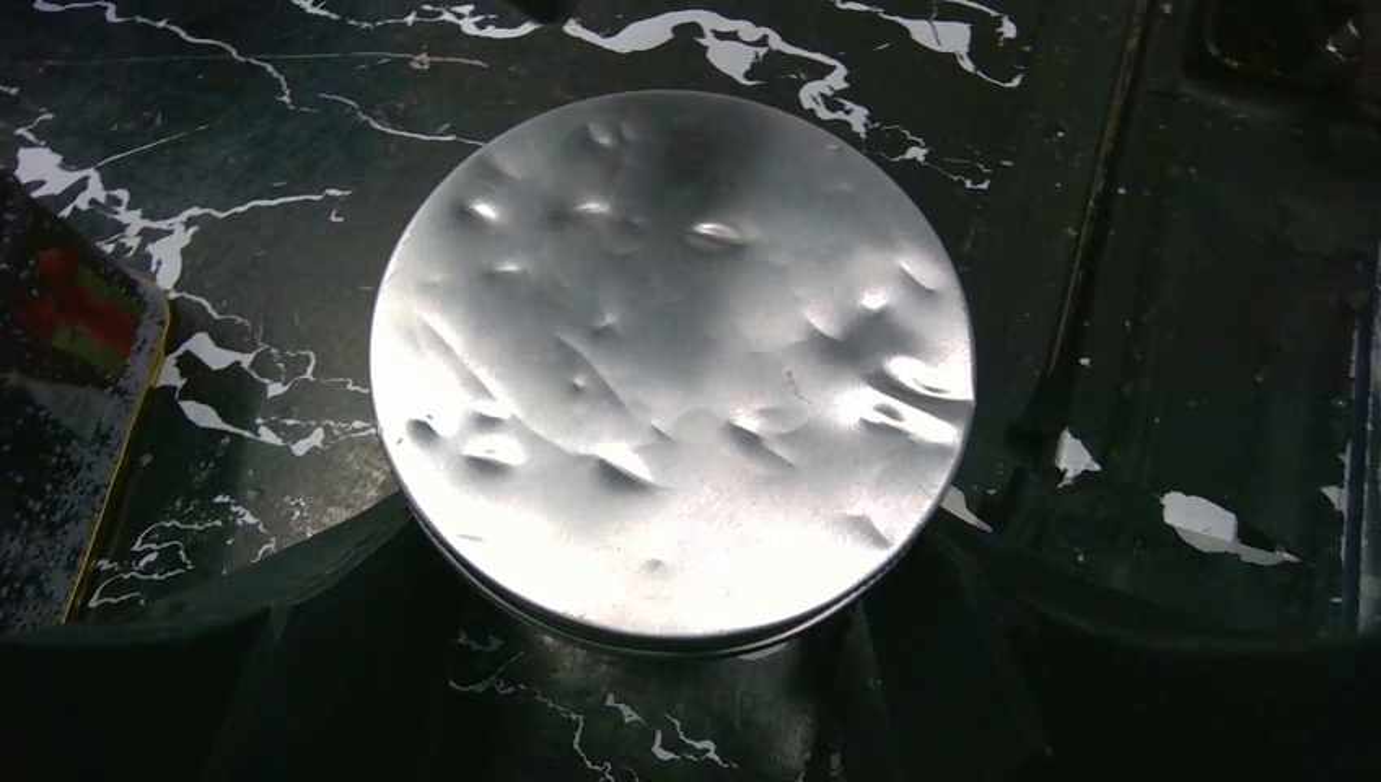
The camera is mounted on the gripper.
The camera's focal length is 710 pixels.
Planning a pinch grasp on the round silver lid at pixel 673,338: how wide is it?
Close to 76 millimetres.

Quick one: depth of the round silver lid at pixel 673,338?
90 millimetres, roughly.

